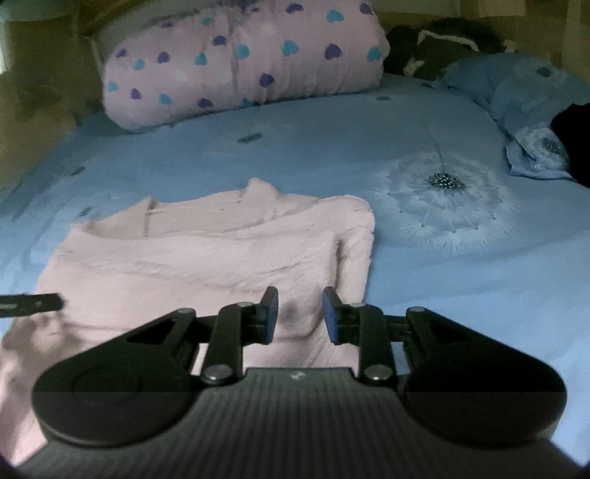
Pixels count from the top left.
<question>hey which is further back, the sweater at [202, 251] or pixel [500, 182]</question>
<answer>pixel [500, 182]</answer>
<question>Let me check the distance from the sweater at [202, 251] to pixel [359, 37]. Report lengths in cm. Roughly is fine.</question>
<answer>60cm</answer>
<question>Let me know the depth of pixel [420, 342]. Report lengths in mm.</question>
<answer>69mm</answer>
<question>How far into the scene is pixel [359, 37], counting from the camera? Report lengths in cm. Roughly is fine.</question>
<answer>52cm</answer>
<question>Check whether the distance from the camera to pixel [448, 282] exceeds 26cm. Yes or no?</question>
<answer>no</answer>
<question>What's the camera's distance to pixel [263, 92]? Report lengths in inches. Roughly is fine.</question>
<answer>25in</answer>
